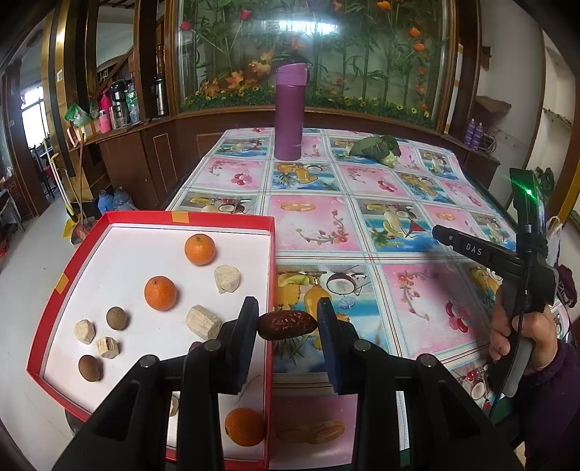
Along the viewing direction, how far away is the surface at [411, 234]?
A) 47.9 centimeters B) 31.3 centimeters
B

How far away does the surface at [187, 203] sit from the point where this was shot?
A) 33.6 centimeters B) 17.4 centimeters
A

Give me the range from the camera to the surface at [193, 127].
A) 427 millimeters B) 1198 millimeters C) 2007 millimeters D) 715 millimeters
B

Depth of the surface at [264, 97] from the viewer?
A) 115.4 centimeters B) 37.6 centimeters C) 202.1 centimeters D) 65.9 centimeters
A

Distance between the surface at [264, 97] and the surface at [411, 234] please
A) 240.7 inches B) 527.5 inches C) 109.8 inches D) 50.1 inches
D

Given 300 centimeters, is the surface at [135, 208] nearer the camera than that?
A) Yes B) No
A

